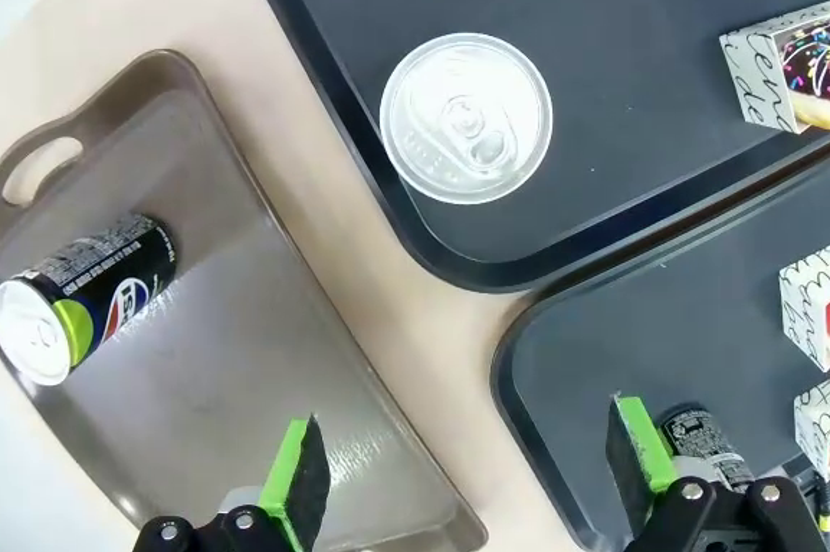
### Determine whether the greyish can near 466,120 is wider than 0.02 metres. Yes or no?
yes

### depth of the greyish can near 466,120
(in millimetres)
148

